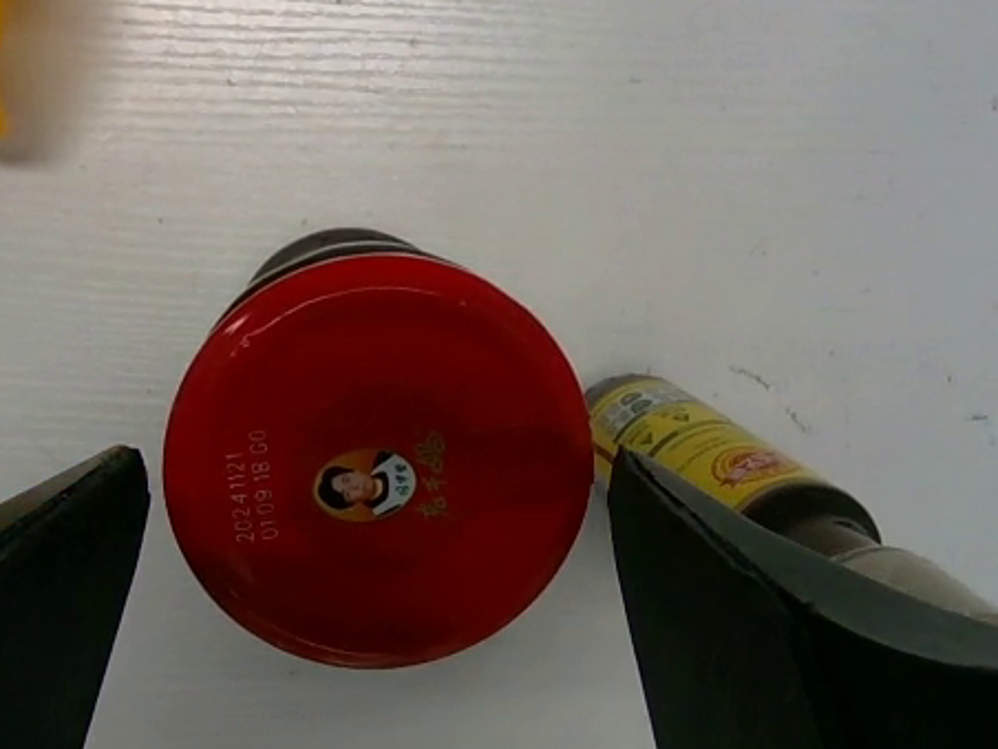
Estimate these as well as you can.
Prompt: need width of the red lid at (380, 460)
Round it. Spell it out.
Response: Seven centimetres

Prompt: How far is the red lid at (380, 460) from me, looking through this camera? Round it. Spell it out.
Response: Thirteen centimetres

